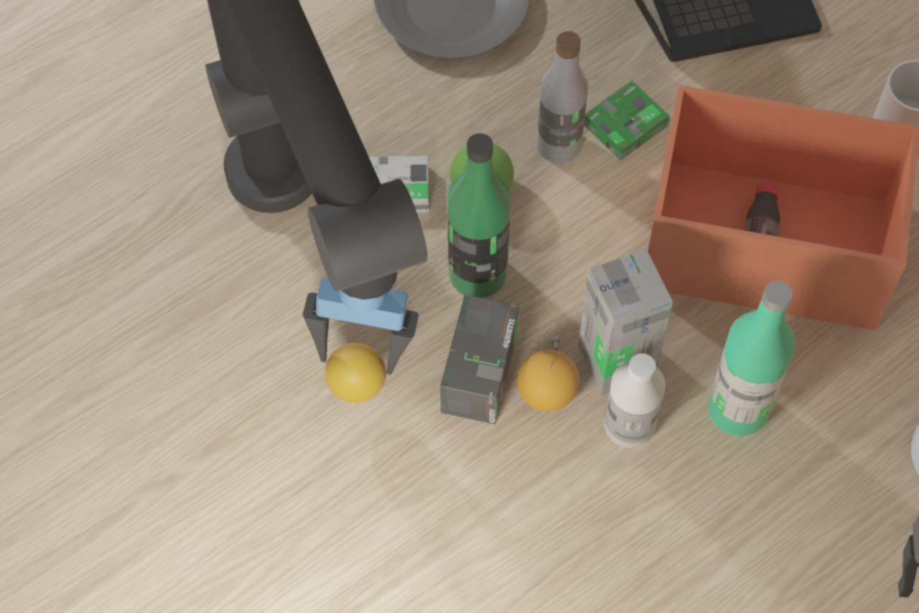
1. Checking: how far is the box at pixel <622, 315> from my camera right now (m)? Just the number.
1.96
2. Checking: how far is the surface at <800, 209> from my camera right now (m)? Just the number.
2.25
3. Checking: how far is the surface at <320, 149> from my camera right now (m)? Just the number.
1.81
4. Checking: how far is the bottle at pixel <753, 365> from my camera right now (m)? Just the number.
1.94
